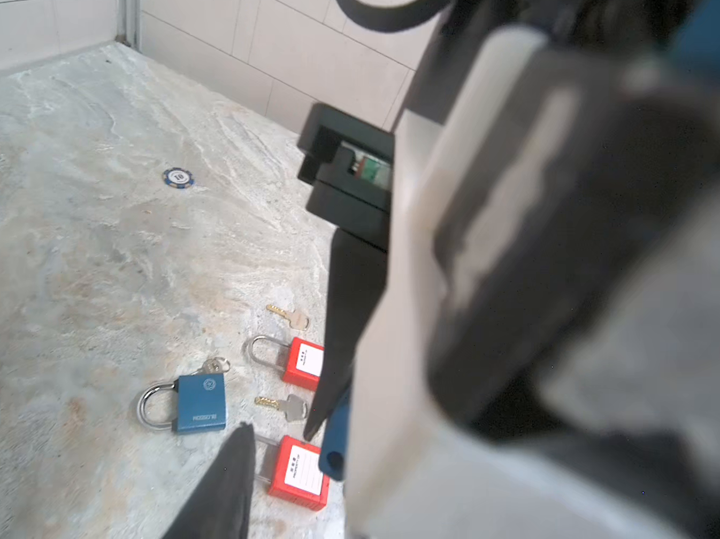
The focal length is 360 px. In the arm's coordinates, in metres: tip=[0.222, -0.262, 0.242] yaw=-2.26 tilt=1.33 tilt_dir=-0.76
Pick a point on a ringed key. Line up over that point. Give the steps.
Ringed key: at (214, 365)
Where the gripper would land: below the image
Error right in the image ≈ -0.028 m
Error up in the image ≈ 0.147 m
Image right, in the arm's axes = (cos(yaw), sin(yaw)) = (cos(-2.26), sin(-2.26)) = (-0.636, -0.772)
Image up, in the arm's axes = (-sin(yaw), cos(yaw)) = (0.772, -0.636)
Move = error right * image right + error up * image up = -0.028 * (-0.636, -0.772) + 0.147 * (0.772, -0.636) = (0.131, -0.072) m
New position = tip + move = (0.222, -0.262) + (0.131, -0.072) = (0.353, -0.334) m
Length of the move = sqrt(0.131^2 + (-0.072)^2) = 0.149 m
Already lined up (within 0.02 m)? 0.149 >= 0.02, so no
